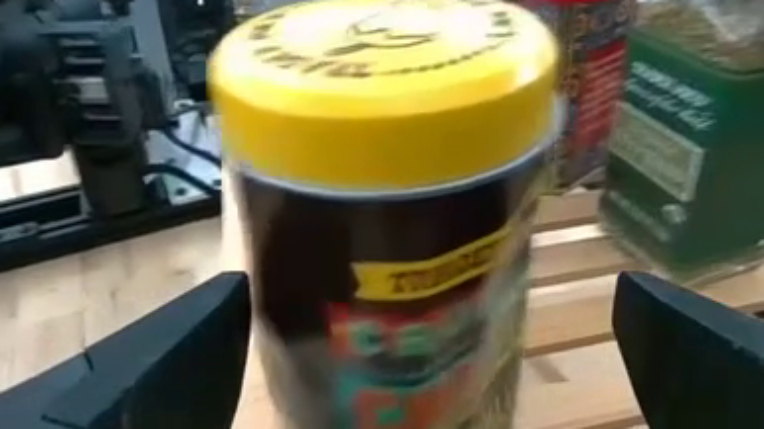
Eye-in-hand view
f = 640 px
1. Do you know how far the fingertips are from the yellow-lidded jar at (390, 242)?
[A] 0.080 metres
[B] 0.018 metres
[C] 0.049 metres
[D] 0.029 metres
[D] 0.029 metres
